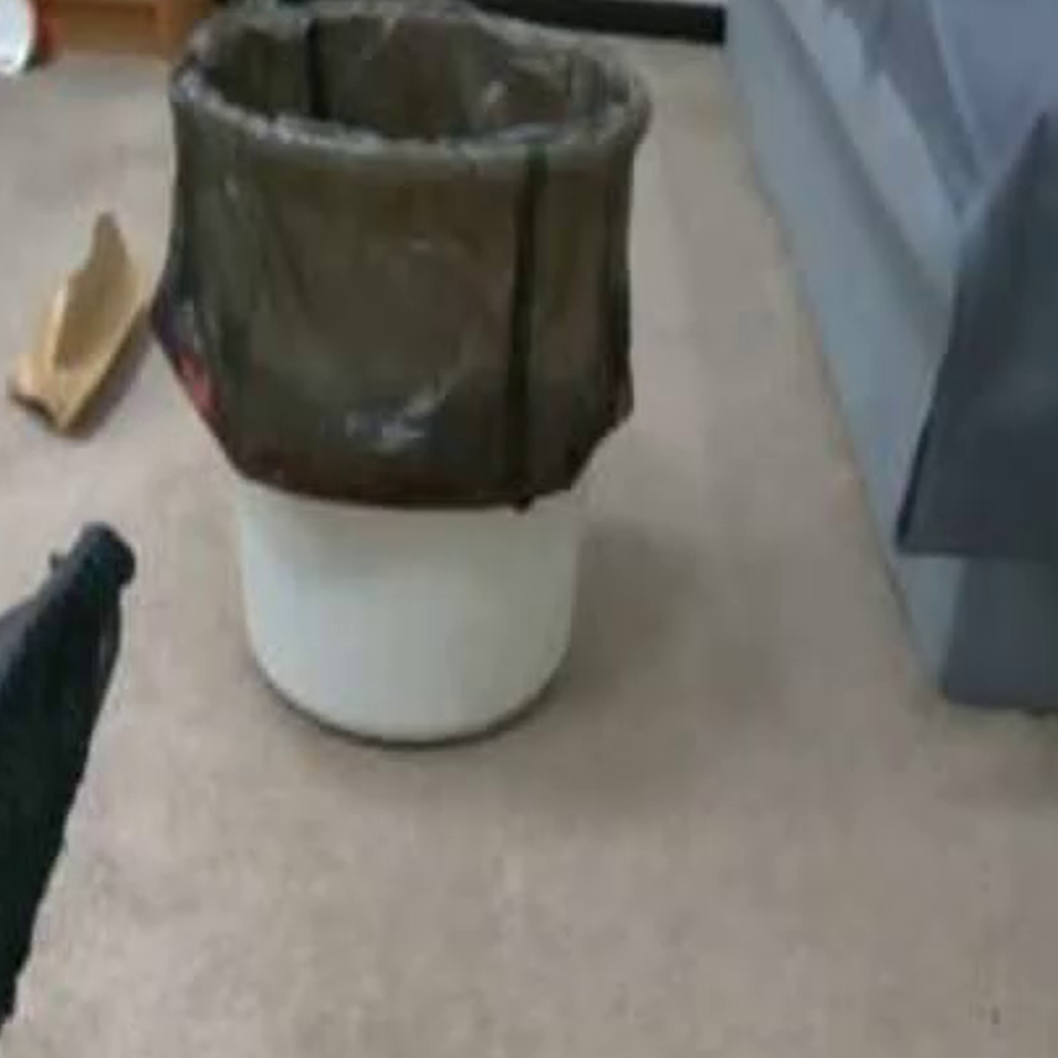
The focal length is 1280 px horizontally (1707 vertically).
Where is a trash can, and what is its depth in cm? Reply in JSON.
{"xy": [391, 307], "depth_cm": 58.4}
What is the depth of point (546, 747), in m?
0.687
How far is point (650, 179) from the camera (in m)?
1.464
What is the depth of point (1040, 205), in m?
0.601
